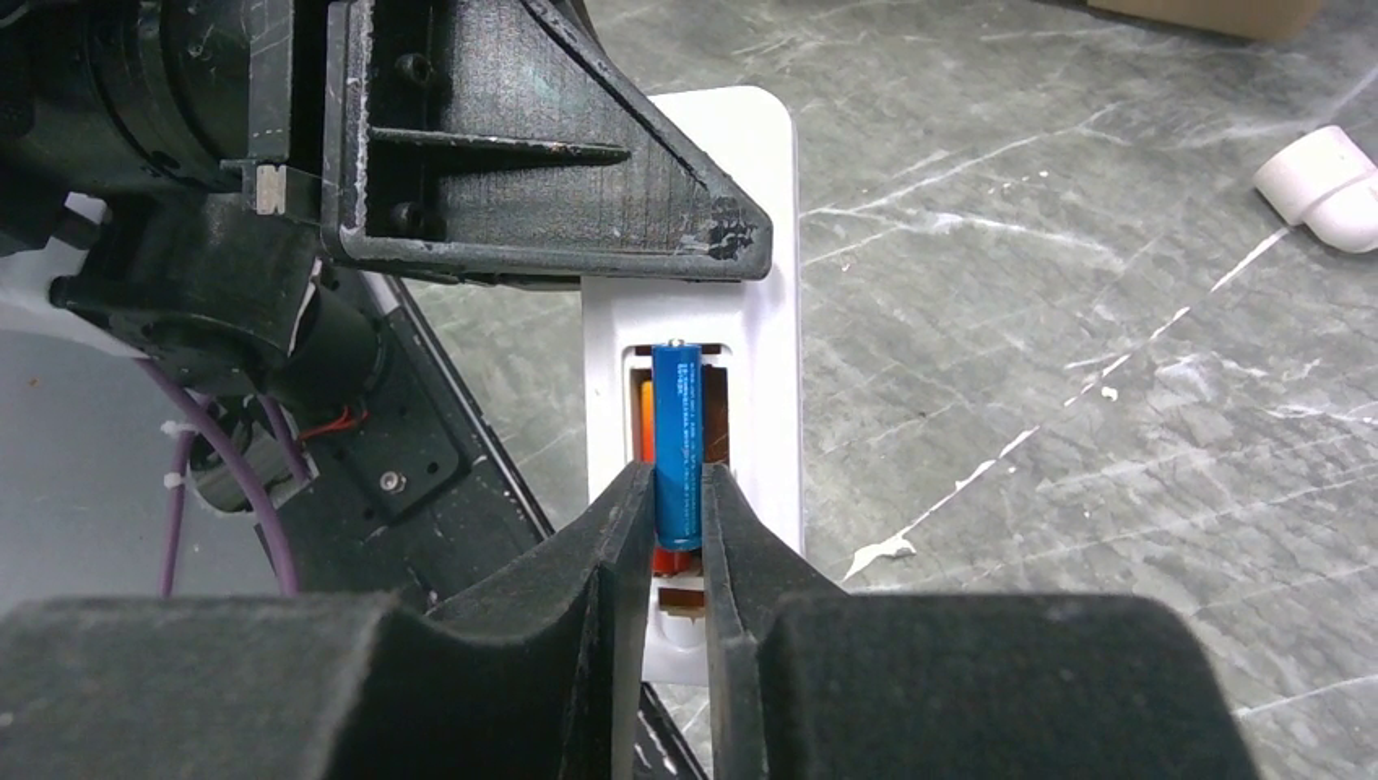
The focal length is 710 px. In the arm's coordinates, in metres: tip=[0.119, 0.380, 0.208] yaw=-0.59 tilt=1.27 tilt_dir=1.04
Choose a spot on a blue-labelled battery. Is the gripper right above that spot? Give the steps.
Blue-labelled battery: pixel (676, 374)
Going straight down, the gripper lands at: (674, 475)
Gap right in the picture ≈ 0.004 m
Gap up in the picture ≈ 0.017 m
Picture right, in the arm's axes = (cos(yaw), sin(yaw)) = (cos(-0.59), sin(-0.59)) = (0.831, -0.556)
Picture up, in the arm's axes = (-sin(yaw), cos(yaw)) = (0.556, 0.831)
Move = gap right · picture right + gap up · picture up = 0.004 · (0.831, -0.556) + 0.017 · (0.556, 0.831) = (0.013, 0.012) m
Target = tip + move = (0.119, 0.380) + (0.013, 0.012) = (0.132, 0.392) m
Distance to move = √(0.013² + 0.012²) = 0.018 m
Lined up (within 0.02 m)? 0.018 < 0.02, so yes
